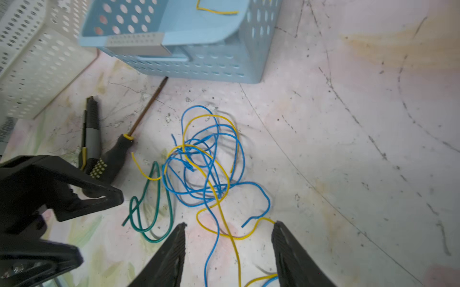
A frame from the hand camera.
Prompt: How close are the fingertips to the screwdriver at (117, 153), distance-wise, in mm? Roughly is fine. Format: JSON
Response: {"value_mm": 203}

